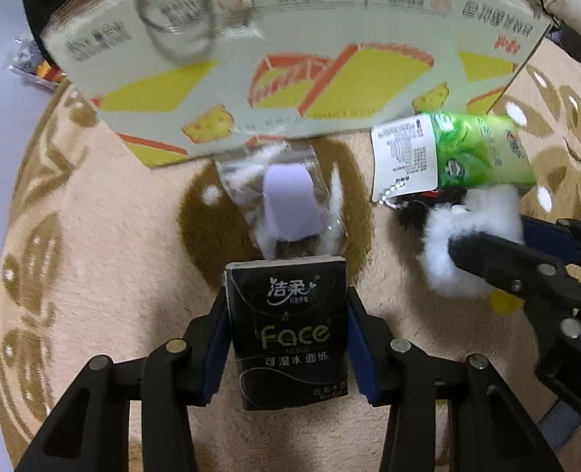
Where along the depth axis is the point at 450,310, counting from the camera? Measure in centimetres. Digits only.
13.0
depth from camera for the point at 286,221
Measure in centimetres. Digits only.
13.3
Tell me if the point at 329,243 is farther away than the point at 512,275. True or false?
true
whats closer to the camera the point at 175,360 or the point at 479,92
point at 175,360
